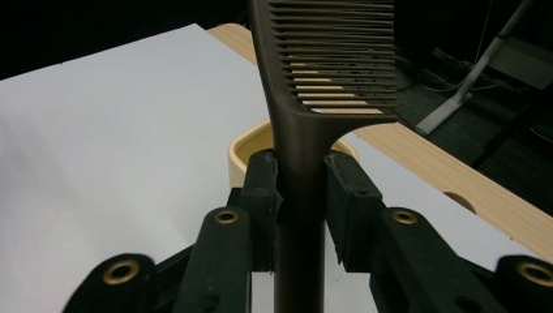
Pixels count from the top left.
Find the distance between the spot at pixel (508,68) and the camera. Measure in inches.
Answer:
49.4 inches
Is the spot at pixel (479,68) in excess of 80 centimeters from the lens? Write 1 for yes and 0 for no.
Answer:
1
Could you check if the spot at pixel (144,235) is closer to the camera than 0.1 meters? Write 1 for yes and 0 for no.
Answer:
0
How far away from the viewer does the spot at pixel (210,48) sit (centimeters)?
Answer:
50.2 centimeters
